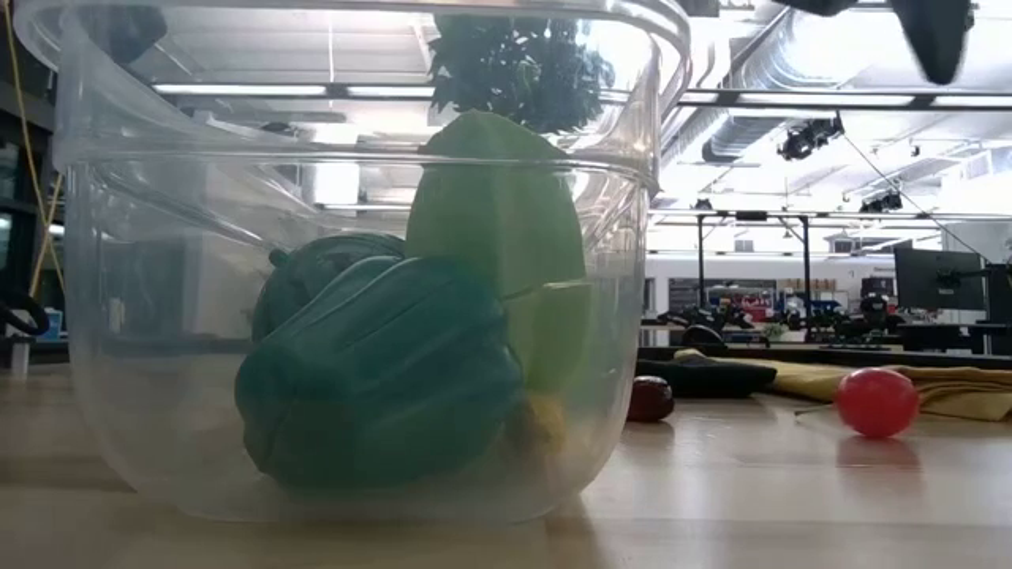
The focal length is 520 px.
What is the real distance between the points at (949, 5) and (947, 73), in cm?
3.1
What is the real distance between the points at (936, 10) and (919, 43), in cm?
1.5
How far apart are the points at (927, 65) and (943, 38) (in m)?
0.01
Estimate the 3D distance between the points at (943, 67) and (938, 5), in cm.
2.7
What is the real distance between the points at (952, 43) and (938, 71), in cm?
1.5
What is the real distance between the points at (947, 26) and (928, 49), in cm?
1.5
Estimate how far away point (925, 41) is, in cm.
20.2
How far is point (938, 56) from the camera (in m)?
0.20
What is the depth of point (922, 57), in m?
0.20
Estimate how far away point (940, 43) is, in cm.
20.1
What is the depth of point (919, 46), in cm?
20.4
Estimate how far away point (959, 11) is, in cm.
20.8
